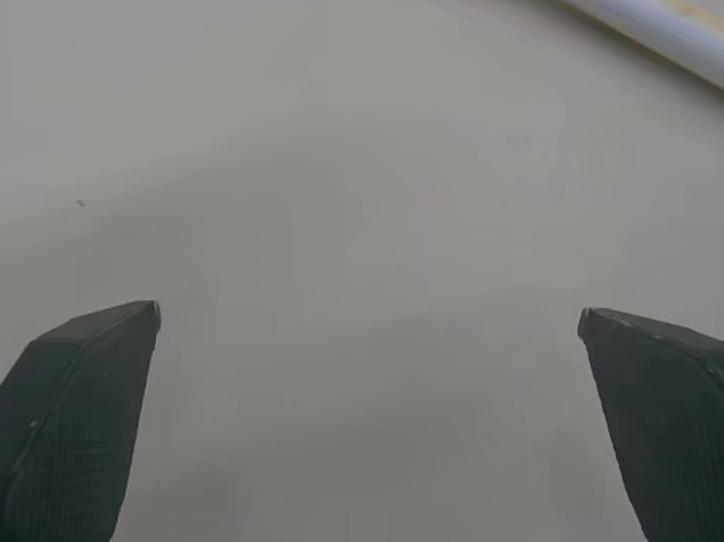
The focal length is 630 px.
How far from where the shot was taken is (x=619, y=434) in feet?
0.295

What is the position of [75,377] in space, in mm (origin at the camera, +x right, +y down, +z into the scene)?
(-32, 12, 67)

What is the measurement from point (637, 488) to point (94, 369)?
72mm

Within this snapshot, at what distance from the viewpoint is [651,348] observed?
3.27 inches

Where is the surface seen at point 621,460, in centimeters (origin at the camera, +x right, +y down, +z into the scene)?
(3.6, 2.7, 8.8)

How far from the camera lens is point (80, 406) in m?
0.069

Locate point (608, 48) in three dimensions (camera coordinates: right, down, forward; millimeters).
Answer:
(64, -58, 166)

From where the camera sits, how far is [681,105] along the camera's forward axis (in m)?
0.157

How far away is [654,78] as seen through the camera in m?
0.160

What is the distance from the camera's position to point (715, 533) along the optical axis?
0.070 meters

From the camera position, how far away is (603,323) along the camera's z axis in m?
0.095

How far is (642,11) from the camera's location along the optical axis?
0.511ft

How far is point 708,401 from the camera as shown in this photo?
0.234ft
